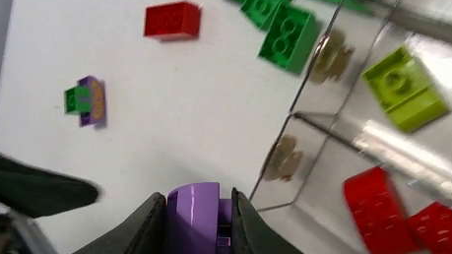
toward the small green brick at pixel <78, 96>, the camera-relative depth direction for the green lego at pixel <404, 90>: farther
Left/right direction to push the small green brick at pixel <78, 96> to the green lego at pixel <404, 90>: right.
